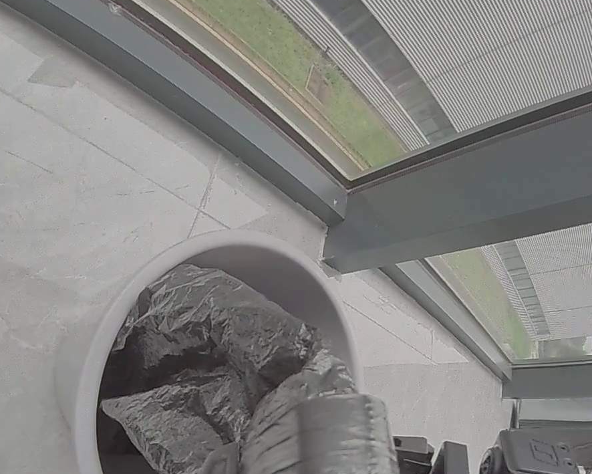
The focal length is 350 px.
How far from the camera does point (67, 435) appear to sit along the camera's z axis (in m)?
0.282

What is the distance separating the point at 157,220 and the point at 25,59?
0.903 ft

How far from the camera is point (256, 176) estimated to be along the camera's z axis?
571 millimetres

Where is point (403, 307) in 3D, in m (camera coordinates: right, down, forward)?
(0.273, 0.171, 0.849)

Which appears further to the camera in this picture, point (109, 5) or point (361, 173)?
point (361, 173)

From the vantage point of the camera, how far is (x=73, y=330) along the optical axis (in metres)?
0.316

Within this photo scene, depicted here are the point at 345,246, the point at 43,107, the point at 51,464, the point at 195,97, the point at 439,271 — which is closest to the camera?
the point at 51,464

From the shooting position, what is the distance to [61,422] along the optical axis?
281 millimetres

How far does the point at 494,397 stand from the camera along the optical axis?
1.376m

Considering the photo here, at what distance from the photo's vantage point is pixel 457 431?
3.289 ft

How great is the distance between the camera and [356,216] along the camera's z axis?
2.085ft

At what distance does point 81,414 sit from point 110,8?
50.2 centimetres

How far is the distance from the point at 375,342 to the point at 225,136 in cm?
51.8

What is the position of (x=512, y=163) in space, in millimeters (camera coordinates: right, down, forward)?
(313, -109, 464)

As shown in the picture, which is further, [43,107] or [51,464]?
[43,107]

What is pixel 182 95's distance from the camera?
17.88 inches

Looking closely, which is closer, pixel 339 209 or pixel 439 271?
pixel 339 209

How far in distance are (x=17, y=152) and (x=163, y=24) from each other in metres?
0.277

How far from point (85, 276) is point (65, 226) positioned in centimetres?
6.3

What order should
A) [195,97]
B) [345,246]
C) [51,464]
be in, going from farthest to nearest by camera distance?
[345,246]
[195,97]
[51,464]

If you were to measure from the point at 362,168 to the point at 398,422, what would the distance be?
58.1 cm

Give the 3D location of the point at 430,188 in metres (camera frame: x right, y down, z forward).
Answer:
(0.217, -0.078, 0.548)

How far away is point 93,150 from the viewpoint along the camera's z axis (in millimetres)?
377
